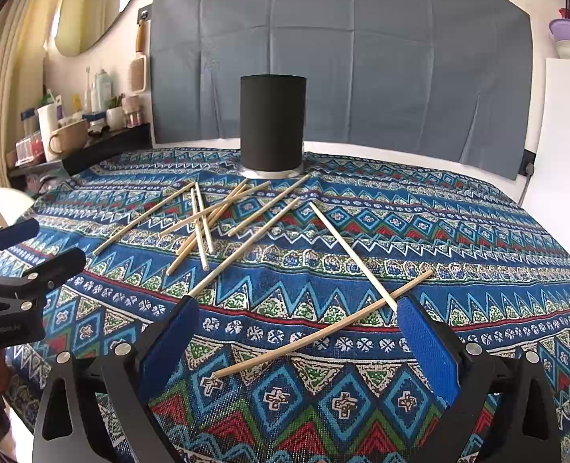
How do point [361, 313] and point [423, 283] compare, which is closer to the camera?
point [361, 313]
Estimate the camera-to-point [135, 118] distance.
58.8 cm
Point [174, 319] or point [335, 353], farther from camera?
point [335, 353]
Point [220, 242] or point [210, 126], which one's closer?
point [220, 242]
